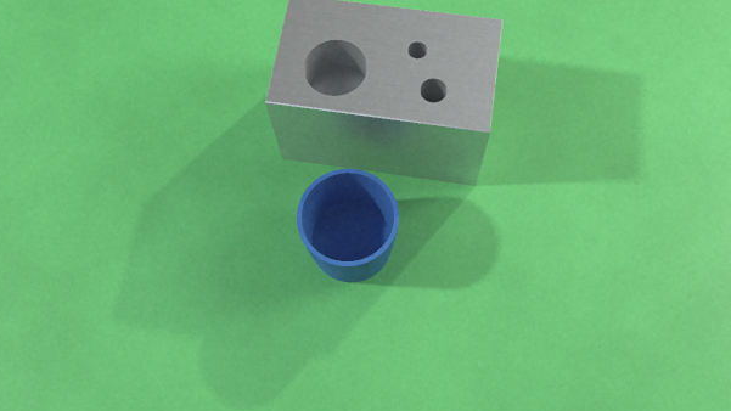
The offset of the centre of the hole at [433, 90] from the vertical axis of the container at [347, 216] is 5.6 centimeters.
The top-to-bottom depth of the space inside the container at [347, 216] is 2.9 centimeters.
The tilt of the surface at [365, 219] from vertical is 90 degrees.
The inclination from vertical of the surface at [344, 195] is 5 degrees.
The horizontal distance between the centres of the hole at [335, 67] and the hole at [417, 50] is 3.4 centimeters.
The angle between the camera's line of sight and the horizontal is 71 degrees.
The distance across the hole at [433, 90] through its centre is 1.1 centimeters.
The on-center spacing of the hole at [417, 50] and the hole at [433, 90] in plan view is 1.9 centimeters.
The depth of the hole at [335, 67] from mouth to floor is 2.2 centimeters.
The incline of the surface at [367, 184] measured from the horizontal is 86 degrees.
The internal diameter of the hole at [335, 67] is 2.6 centimeters.
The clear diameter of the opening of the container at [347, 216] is 3.7 centimeters.
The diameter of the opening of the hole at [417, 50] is 0.8 centimeters.
